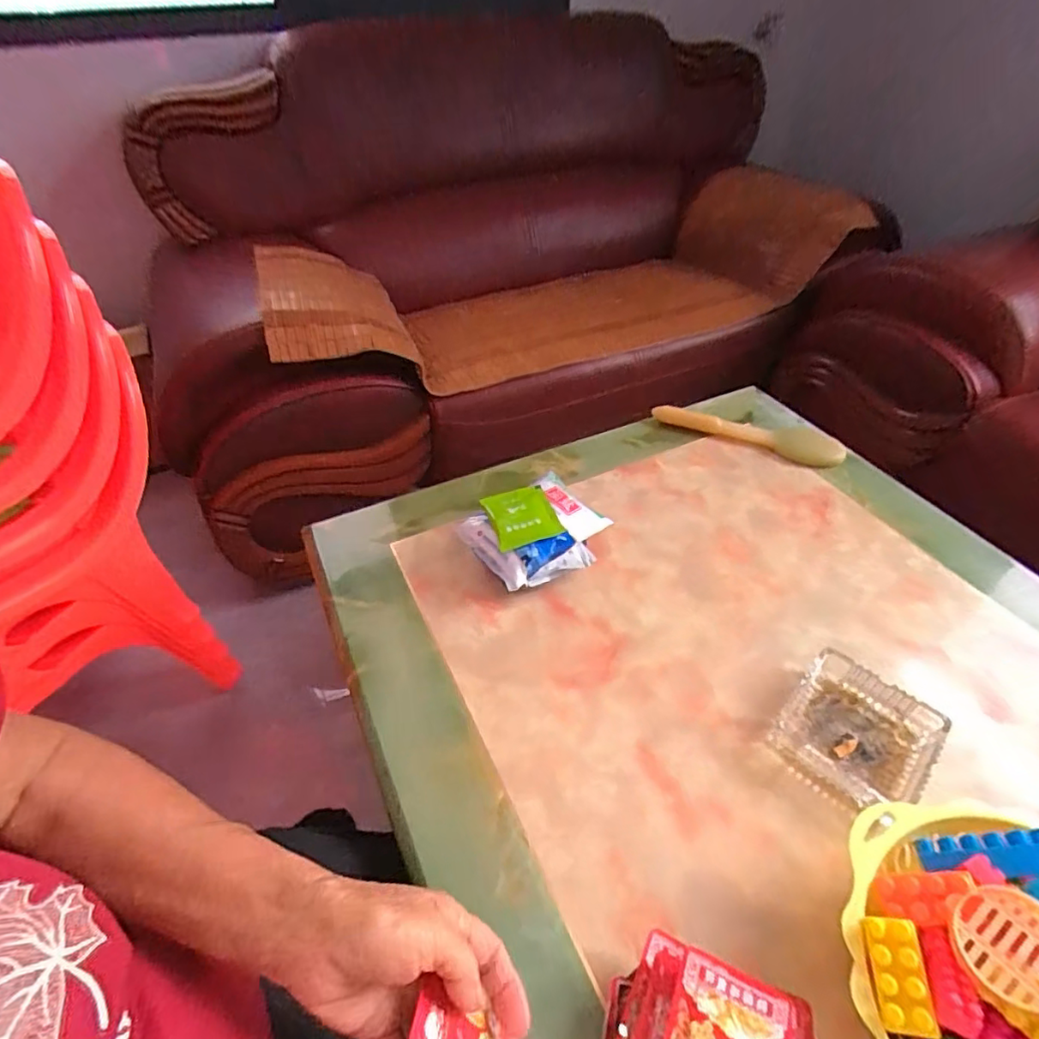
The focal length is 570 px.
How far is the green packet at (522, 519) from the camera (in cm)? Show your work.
Edges: (491, 527), (552, 506)
Actual span ≈ 7.7 cm
Span in the image = √((552 - 491)² + (527 - 506)²) = 65 px
Depth = focal length · actual span / span in the image = 570 · 7.7 / 65 = 67.5 cm
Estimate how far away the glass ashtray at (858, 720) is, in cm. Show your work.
Edges: (787, 699), (927, 783)
Actual span ≈ 15.3 cm
Span in the image = √((927 - 787)² + (783 - 699)²) = 163 px
Depth = focal length · actual span / span in the image = 570 · 15.3 / 163 = 53.5 cm
